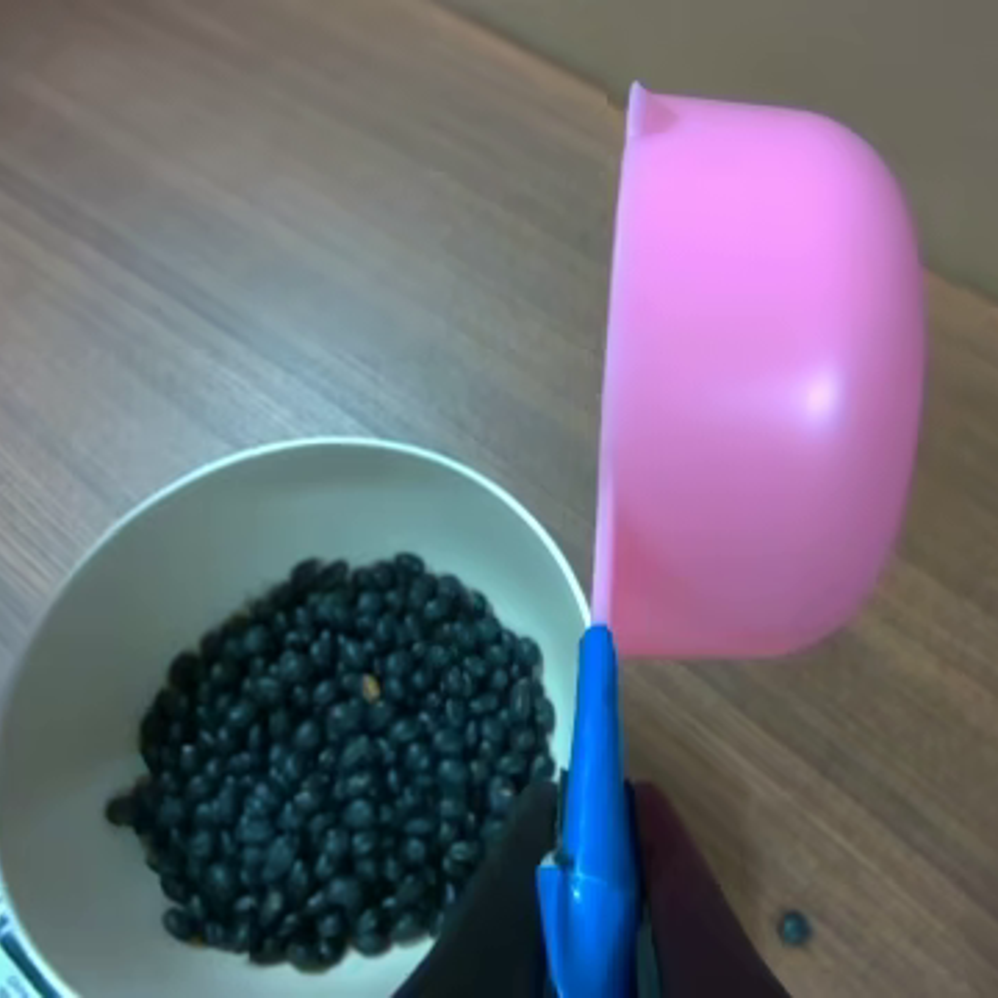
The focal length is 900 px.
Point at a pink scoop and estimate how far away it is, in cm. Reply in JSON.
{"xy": [763, 309], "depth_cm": 10.3}
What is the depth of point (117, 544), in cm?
27.0
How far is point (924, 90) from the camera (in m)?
0.37
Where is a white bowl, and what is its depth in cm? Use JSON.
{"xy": [359, 500], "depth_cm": 29.7}
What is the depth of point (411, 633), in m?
0.30
